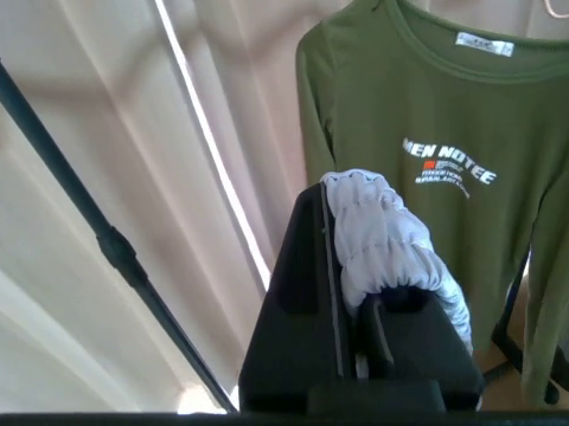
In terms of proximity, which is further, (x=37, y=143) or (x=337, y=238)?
(x=37, y=143)

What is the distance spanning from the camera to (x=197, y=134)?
0.606m

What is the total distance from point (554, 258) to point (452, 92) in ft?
0.924

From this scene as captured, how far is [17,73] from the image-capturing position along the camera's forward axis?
19.32 inches

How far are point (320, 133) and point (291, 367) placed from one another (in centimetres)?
61.1

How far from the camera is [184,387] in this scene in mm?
1129

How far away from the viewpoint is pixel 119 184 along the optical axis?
0.656 meters

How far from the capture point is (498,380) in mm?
1016

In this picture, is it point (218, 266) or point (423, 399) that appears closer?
point (423, 399)

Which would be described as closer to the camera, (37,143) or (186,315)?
(37,143)

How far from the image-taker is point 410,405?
6.2cm

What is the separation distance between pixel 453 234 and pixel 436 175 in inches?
4.92

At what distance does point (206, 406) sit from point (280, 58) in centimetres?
98.0

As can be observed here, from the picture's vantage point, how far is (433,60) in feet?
1.540

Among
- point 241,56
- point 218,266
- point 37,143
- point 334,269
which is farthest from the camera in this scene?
point 218,266

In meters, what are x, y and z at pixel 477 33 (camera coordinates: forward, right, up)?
(0.427, 0.218, 0.204)

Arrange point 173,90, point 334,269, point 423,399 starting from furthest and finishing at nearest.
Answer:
point 173,90 → point 334,269 → point 423,399

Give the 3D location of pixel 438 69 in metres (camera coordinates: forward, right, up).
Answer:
(0.472, 0.191, 0.180)

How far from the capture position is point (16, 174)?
61.3 centimetres

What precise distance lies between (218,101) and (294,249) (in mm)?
520

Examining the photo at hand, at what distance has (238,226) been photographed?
2.501 feet

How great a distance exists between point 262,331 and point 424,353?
0.033 meters

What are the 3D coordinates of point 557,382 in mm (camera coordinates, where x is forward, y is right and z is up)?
(970, 711, -444)
